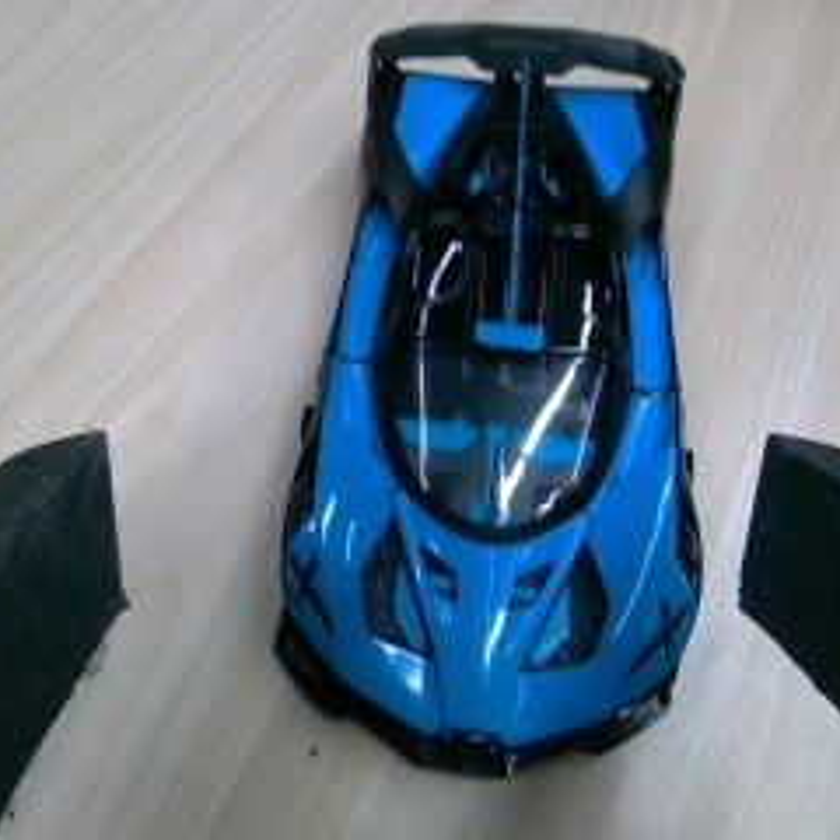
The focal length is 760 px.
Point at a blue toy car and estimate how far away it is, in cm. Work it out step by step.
Pixel: (491, 533)
Edge pixels: (321, 387), (681, 413)
Size in the image = √((681 − 321)² + (413 − 387)²) = 361 px
True size ≈ 6.2 cm
Distance = focal length × true size / size in the image = 760 × 6.2 / 361 = 13.1 cm
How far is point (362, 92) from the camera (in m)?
0.211
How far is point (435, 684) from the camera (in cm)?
11.9
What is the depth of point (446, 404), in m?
0.134
